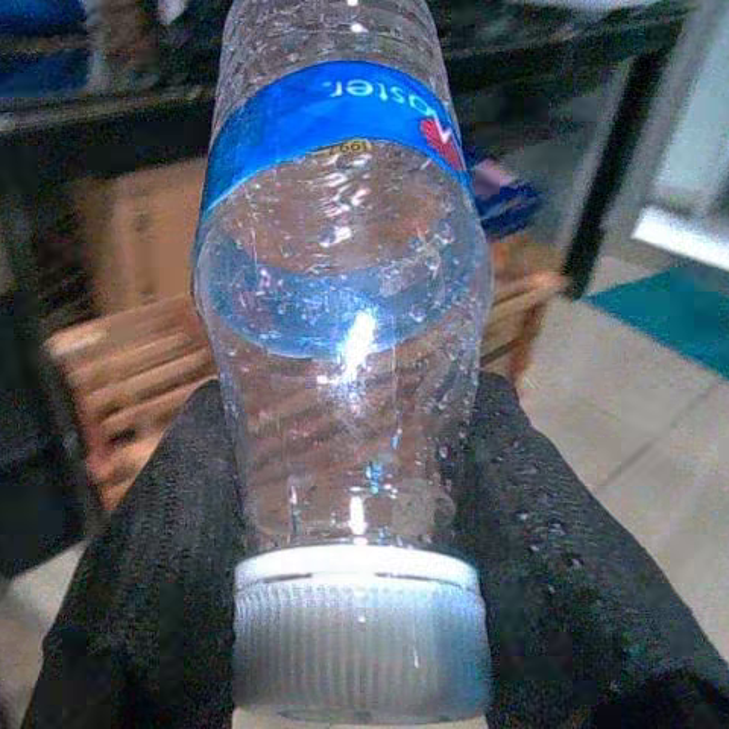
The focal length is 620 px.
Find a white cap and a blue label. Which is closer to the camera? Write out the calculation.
White cap: pixel (360, 634), depth ≈ 6.2 cm
Blue label: pixel (333, 102), depth ≈ 8.7 cm
Comparison: 6.2 < 8.7
Answer: white cap
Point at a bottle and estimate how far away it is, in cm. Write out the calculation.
Pixel: (343, 265)
Opposite edges: (217, 361), (477, 361)
Span in pixels = 477 − 217 = 260 px
Physical span ≈ 3.3 cm
Depth = focal length × physical span / span in pixels = 620 × 3.3 / 260 = 7.9 cm
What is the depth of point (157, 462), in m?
0.07
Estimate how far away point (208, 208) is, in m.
0.09
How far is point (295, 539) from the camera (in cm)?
6.9
